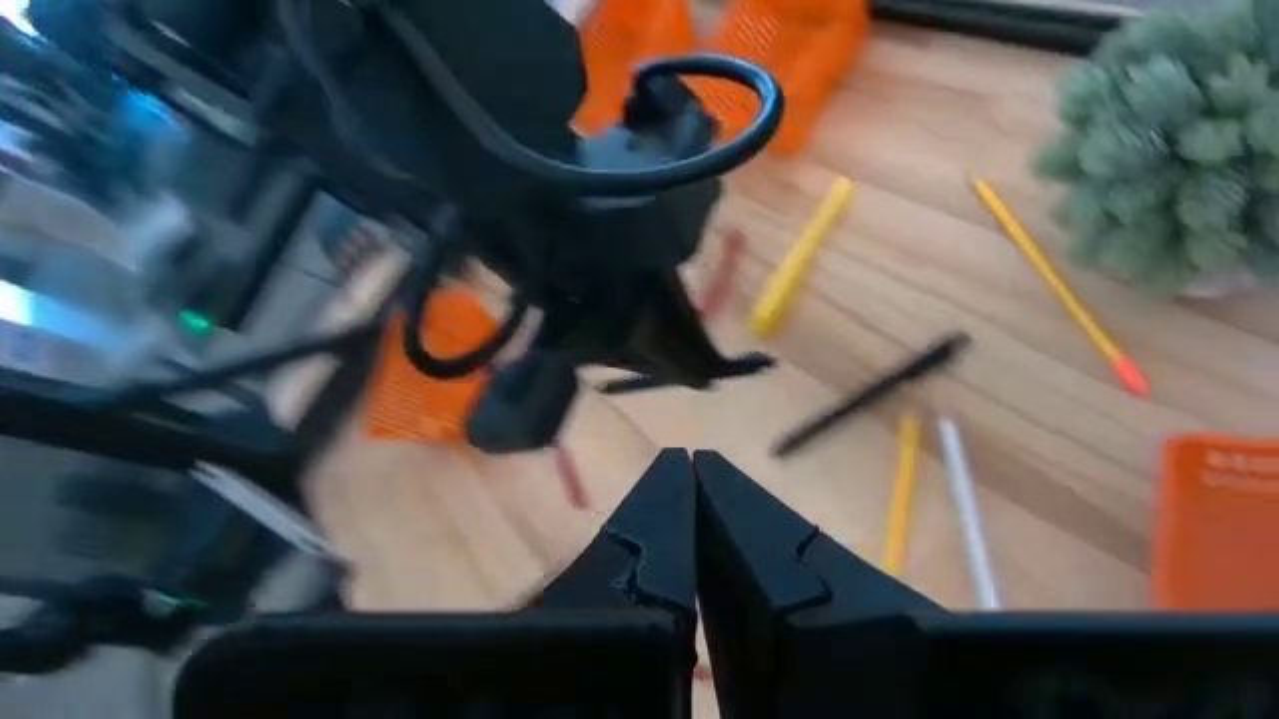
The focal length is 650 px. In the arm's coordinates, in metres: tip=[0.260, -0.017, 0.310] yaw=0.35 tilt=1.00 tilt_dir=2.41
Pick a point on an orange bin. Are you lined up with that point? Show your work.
Orange bin: pixel (1214, 576)
Going straight down, the gripper lands at: (1012, 628)
Offset right in the image ≈ 0.088 m
Offset up in the image ≈ 0.019 m
Image right, in the arm's axes = (cos(yaw), sin(yaw)) = (cos(0.35), sin(0.35)) = (0.939, 0.343)
Image up, in the arm's axes = (-sin(yaw), cos(yaw)) = (-0.343, 0.939)
Move = offset right · image right + offset up · image up = 0.088 · (0.939, 0.343) + 0.019 · (-0.343, 0.939) = (0.076, 0.048) m
Goal = tip + move = (0.260, -0.017) + (0.076, 0.048) = (0.336, 0.031) m
Length of the move = √(0.076² + 0.048²) = 0.090 m
Lined up (within 0.02 m)? 0.090 ≥ 0.02, so no
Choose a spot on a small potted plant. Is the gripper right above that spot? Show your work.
Small potted plant: pixel (1162, 156)
Going straight down, the gripper lands at: (1012, 628)
Offset right in the image ≈ 0.115 m
Offset up in the image ≈ 0.173 m
Image right, in the arm's axes = (cos(yaw), sin(yaw)) = (cos(0.35), sin(0.35)) = (0.939, 0.343)
Image up, in the arm's axes = (-sin(yaw), cos(yaw)) = (-0.343, 0.939)
Move = offset right · image right + offset up · image up = 0.115 · (0.939, 0.343) + 0.173 · (-0.343, 0.939) = (0.049, 0.202) m
Goal = tip + move = (0.260, -0.017) + (0.049, 0.202) = (0.309, 0.185) m
Length of the move = √(0.049² + 0.202²) = 0.208 m
Lined up (within 0.02 m)? 0.208 ≥ 0.02, so no
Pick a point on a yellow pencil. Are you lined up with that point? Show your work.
Yellow pencil: pixel (1126, 368)
Going straight down, the gripper lands at: (1012, 628)
Offset right in the image ≈ 0.085 m
Offset up in the image ≈ 0.125 m
Image right, in the arm's axes = (cos(yaw), sin(yaw)) = (cos(0.35), sin(0.35)) = (0.939, 0.343)
Image up, in the arm's axes = (-sin(yaw), cos(yaw)) = (-0.343, 0.939)
Move = offset right · image right + offset up · image up = 0.085 · (0.939, 0.343) + 0.125 · (-0.343, 0.939) = (0.037, 0.147) m
Goal = tip + move = (0.260, -0.017) + (0.037, 0.147) = (0.297, 0.130) m
Length of the move = √(0.037² + 0.147²) = 0.152 m
Lined up (within 0.02 m)? 0.152 ≥ 0.02, so no
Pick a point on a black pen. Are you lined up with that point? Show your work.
Black pen: pixel (940, 356)
Going straight down, the gripper lands at: (1012, 628)
Offset right in the image ≈ -0.003 m
Offset up in the image ≈ 0.159 m
Image right, in the arm's axes = (cos(yaw), sin(yaw)) = (cos(0.35), sin(0.35)) = (0.939, 0.343)
Image up, in the arm's axes = (-sin(yaw), cos(yaw)) = (-0.343, 0.939)
Move = offset right · image right + offset up · image up = -0.003 · (0.939, 0.343) + 0.159 · (-0.343, 0.939) = (-0.057, 0.148) m
Goal = tip + move = (0.260, -0.017) + (-0.057, 0.148) = (0.203, 0.131) m
Length of the move = √((-0.057)² + 0.148²) = 0.159 m
Lined up (within 0.02 m)? 0.159 ≥ 0.02, so no
